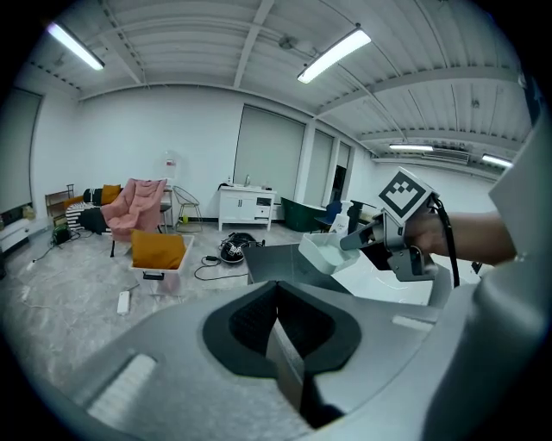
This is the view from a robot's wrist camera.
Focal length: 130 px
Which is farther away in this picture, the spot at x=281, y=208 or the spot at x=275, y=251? the spot at x=281, y=208
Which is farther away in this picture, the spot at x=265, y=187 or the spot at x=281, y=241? the spot at x=265, y=187
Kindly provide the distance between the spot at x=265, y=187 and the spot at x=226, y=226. approx. 3.7 feet
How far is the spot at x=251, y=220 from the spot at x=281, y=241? approx. 2.3 feet
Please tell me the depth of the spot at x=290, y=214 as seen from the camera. approx. 9.0 feet
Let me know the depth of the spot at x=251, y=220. approx. 7.9 feet
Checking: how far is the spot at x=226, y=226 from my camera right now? approx. 8.0 feet
